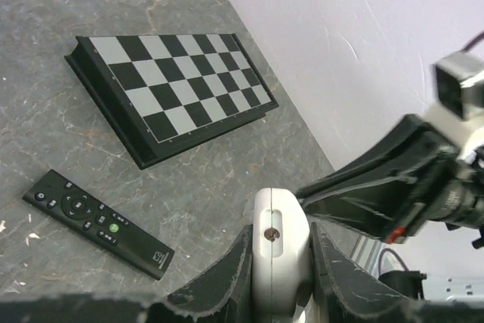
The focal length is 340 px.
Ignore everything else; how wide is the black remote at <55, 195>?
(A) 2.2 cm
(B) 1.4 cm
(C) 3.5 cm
C

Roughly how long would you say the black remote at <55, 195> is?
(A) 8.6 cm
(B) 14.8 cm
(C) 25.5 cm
B

